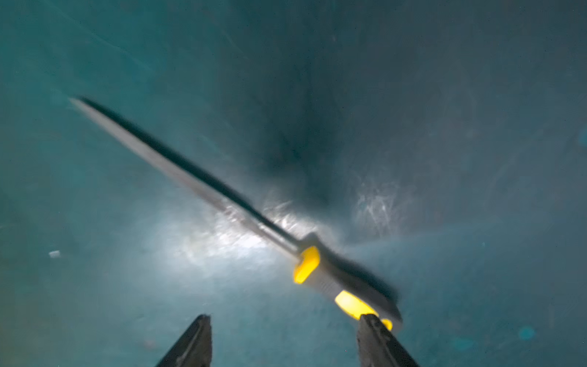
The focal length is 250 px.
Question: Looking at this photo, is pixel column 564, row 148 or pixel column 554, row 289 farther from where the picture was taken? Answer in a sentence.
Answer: Comparing pixel column 554, row 289 and pixel column 564, row 148, the more distant object is pixel column 554, row 289.

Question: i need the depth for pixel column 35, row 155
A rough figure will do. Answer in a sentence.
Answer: Measured from the camera, pixel column 35, row 155 is 4 inches away.

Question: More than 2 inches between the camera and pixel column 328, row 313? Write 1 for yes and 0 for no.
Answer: 1

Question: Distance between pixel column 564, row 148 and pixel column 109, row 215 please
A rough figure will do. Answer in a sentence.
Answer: A straight line from pixel column 564, row 148 to pixel column 109, row 215 would be 8 inches long.

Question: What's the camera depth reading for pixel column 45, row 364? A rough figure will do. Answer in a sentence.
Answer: The distance between the lens and pixel column 45, row 364 is 6 inches.

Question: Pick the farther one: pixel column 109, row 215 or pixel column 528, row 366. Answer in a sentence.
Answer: Between pixel column 109, row 215 and pixel column 528, row 366, the one lying at greater depth is pixel column 528, row 366.

